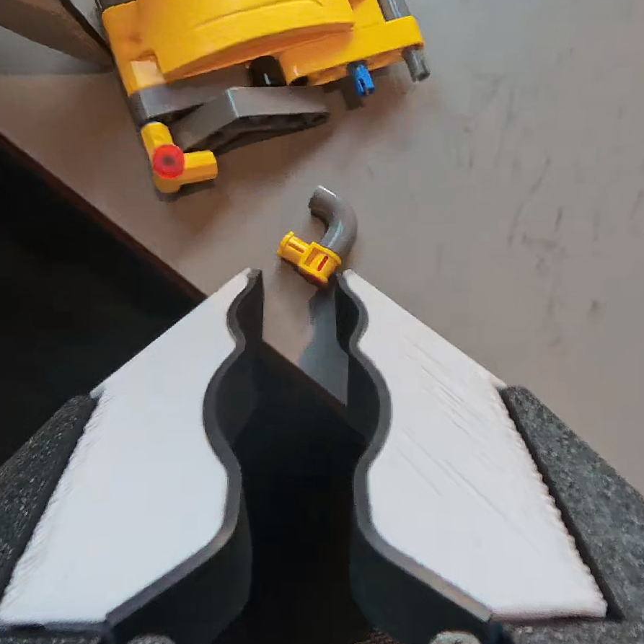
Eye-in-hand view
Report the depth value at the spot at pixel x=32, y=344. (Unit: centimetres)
26.7 centimetres
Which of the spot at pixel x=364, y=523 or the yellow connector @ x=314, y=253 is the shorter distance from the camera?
the spot at pixel x=364, y=523
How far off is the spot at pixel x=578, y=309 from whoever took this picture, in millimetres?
159 millimetres
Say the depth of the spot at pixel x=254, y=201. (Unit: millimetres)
160 millimetres
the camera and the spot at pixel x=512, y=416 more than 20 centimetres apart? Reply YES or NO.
NO
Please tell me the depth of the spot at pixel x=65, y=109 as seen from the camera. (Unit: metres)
0.162 metres
